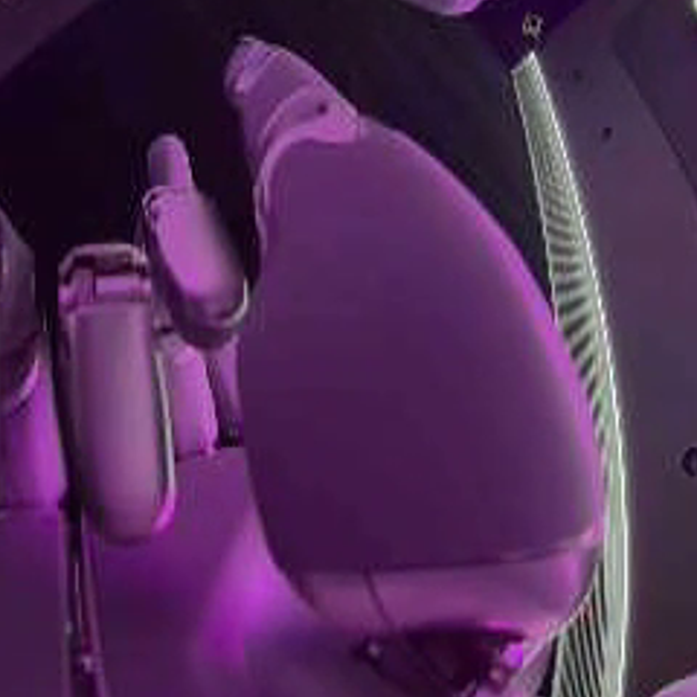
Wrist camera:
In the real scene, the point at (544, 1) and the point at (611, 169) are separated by 141cm, point to point.
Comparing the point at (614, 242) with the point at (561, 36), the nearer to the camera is the point at (614, 242).
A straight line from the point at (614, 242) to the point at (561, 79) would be 131cm long.
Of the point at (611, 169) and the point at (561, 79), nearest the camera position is the point at (611, 169).
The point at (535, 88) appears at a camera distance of 239cm.
